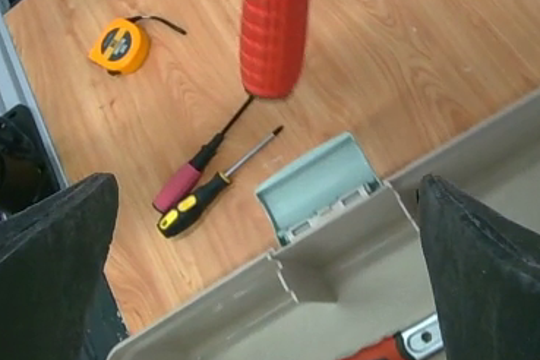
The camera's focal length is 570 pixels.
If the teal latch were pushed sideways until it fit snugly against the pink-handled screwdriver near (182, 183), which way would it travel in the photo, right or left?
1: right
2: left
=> 2
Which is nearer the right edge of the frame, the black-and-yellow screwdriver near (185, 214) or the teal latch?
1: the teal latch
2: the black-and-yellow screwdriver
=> 1
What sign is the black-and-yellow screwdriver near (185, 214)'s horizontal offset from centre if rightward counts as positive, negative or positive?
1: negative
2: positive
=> 1
